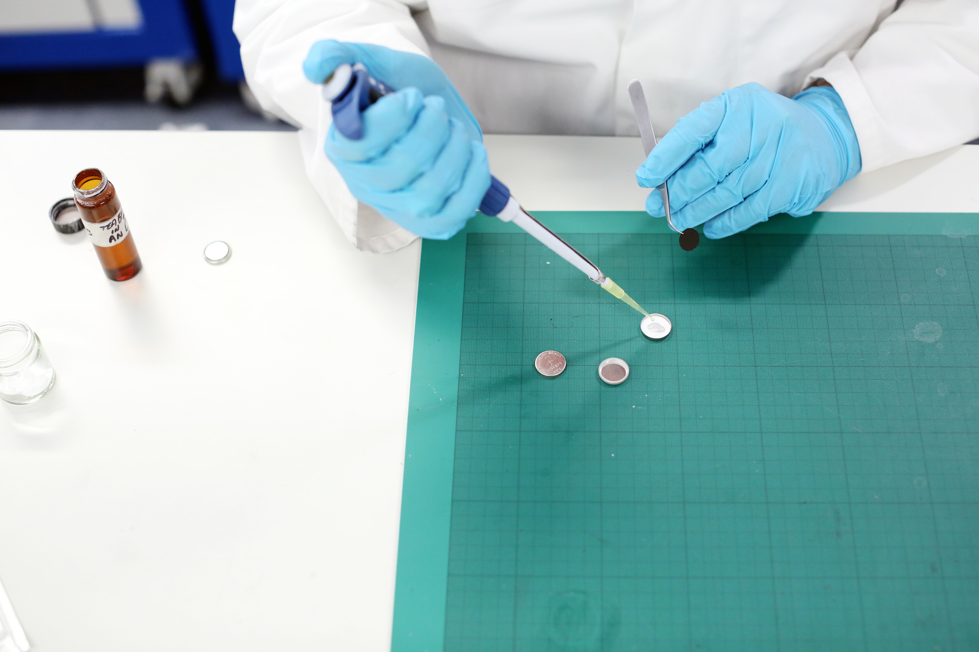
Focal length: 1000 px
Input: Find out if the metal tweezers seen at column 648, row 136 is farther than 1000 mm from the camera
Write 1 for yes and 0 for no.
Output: 0
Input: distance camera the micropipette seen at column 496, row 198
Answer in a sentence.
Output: The z-distance from the camera to the micropipette seen at column 496, row 198 is 579 mm.
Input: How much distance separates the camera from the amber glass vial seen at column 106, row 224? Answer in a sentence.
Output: The camera sees the amber glass vial seen at column 106, row 224 at a depth of 635 mm.
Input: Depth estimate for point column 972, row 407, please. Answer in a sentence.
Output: Point column 972, row 407 appears at a camera distance of 612 mm.
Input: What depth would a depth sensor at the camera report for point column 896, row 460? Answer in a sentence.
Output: The distance from the camera to point column 896, row 460 is 596 mm.
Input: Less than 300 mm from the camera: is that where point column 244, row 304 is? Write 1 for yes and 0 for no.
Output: 0
